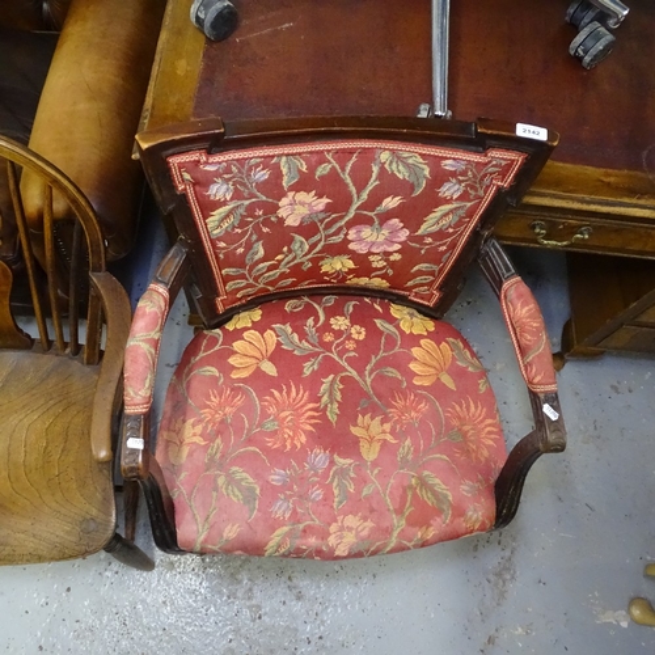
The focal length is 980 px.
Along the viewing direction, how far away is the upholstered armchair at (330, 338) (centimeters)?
154.9

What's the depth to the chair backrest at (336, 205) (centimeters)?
134.2

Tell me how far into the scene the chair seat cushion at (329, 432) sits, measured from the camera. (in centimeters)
148.8

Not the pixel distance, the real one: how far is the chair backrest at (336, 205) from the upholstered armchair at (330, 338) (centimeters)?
27.8

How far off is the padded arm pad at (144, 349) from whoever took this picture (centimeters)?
134.1

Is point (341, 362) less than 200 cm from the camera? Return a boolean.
true

